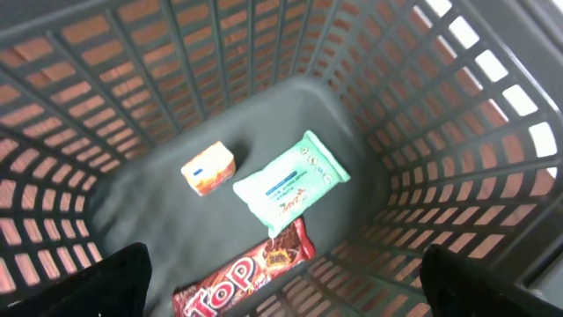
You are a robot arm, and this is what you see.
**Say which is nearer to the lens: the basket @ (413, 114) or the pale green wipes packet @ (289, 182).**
The basket

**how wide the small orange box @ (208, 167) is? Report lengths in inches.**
2.2 inches

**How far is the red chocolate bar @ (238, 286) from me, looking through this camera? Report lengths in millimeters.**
329 millimeters

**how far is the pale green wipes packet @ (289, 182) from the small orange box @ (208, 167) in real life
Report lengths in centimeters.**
10.6 centimeters

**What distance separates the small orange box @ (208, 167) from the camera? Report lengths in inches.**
12.1 inches

